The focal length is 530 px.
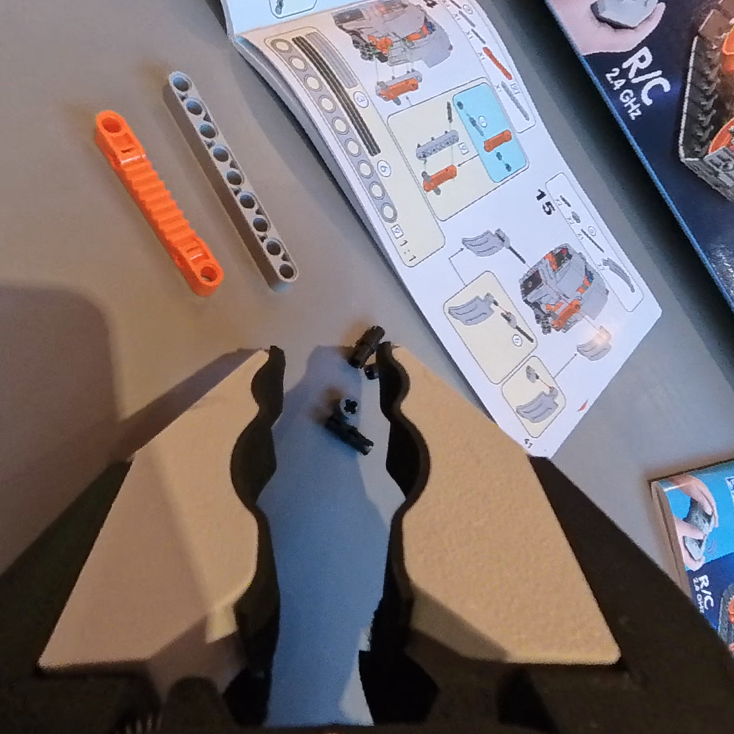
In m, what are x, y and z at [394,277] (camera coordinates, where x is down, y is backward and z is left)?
(-0.031, -0.193, -0.009)

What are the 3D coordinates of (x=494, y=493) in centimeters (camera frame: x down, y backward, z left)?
(2.1, -8.7, -2.1)

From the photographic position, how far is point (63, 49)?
0.155 metres

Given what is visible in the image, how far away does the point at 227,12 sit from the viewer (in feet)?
0.593

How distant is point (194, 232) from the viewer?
159 millimetres

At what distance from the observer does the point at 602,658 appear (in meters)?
0.063

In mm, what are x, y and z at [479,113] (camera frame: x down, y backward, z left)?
(-104, -232, -46)

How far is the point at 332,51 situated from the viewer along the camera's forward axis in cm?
19.5

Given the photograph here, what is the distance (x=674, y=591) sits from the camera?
72 mm

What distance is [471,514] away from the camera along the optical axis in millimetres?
83

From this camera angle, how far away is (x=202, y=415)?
104mm

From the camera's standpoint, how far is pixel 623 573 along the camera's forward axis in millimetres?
74
